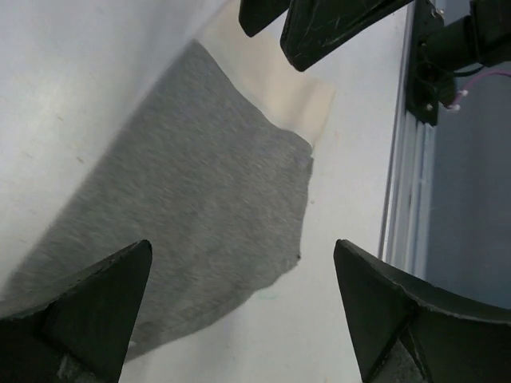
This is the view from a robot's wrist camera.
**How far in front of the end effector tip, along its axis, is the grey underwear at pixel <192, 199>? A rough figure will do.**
~7 cm

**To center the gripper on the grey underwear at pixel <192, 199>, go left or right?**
left

